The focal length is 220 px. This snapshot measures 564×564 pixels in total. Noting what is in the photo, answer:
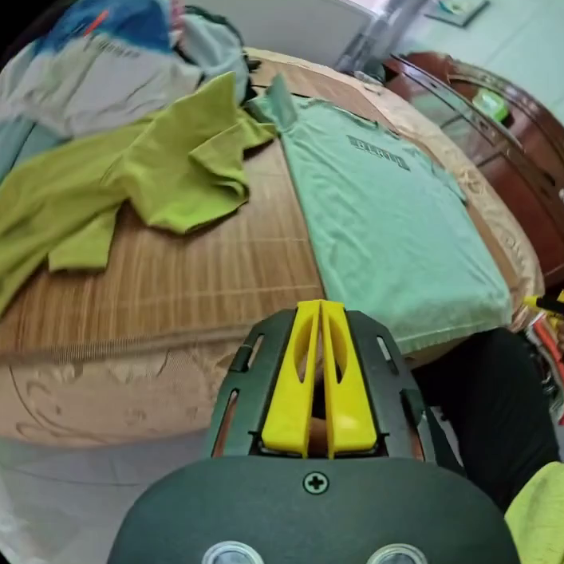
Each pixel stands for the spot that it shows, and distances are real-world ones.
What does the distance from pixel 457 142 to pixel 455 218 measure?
1031 mm

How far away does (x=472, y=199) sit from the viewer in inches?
27.92

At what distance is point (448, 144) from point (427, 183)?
768 millimetres

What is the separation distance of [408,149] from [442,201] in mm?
306

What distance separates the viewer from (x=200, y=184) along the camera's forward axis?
35.1 cm

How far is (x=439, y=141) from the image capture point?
0.929m

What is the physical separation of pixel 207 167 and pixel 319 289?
27.3cm

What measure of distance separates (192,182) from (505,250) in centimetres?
99.5

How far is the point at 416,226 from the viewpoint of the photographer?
43.2 cm

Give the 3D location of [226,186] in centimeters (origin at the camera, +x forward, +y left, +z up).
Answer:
(37.2, 9.9, 16.6)

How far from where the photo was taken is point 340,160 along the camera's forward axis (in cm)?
47.3

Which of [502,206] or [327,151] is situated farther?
[502,206]

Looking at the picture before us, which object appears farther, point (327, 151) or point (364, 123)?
point (364, 123)

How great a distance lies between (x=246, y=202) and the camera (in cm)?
37.7

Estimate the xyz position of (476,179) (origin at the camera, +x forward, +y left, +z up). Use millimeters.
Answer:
(758, -905, 535)

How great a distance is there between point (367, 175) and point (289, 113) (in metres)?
0.281

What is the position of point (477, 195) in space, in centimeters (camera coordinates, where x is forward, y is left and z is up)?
(71.6, -84.4, 42.4)

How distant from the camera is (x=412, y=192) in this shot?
503 mm

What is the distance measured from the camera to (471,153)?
2.959 feet

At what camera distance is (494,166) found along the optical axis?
78.2 cm
